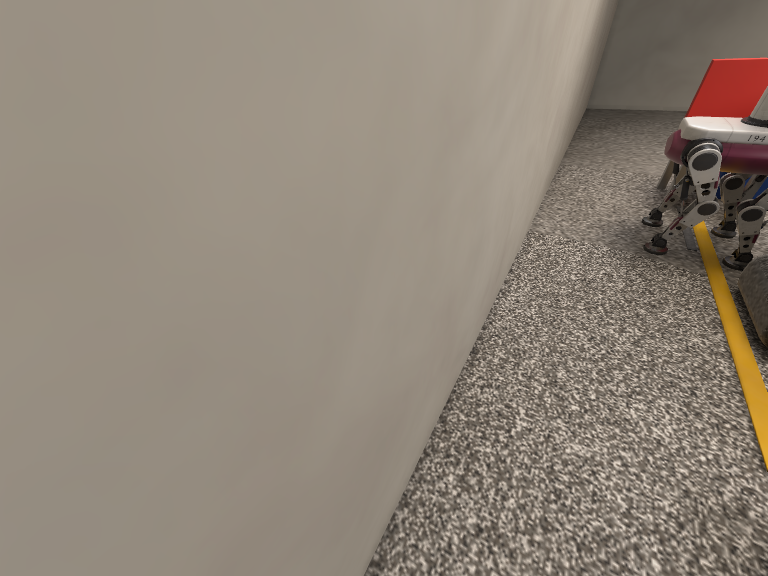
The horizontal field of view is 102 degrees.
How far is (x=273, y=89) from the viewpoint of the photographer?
177 mm

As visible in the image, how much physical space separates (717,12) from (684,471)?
5.037 m

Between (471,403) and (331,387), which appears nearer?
(331,387)

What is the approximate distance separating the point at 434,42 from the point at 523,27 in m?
0.401

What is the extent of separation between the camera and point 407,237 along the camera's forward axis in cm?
39.1

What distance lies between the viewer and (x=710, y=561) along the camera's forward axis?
2.217 feet

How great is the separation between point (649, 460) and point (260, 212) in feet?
3.722

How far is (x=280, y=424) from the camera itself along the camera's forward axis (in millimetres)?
271

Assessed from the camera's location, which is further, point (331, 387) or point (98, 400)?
point (331, 387)

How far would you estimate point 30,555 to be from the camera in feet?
0.455

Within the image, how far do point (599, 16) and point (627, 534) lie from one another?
2674mm

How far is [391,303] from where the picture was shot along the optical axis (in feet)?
1.329

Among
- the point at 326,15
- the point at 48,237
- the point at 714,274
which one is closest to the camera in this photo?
the point at 48,237

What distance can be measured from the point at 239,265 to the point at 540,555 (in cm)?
90.8

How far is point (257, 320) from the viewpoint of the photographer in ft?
0.705

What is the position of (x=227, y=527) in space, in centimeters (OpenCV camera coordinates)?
(-12.4, 19.0, 24.9)

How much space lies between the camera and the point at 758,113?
1250mm

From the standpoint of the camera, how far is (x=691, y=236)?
5.411 feet

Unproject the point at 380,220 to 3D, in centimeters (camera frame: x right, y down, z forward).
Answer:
(-0.4, -6.9, 32.1)

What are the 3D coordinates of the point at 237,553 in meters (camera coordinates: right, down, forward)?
(-0.126, 0.228, 0.270)

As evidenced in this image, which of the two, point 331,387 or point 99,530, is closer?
point 99,530

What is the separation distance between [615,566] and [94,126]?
1.061m

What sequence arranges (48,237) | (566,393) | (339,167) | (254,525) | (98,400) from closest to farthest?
1. (48,237)
2. (98,400)
3. (339,167)
4. (254,525)
5. (566,393)
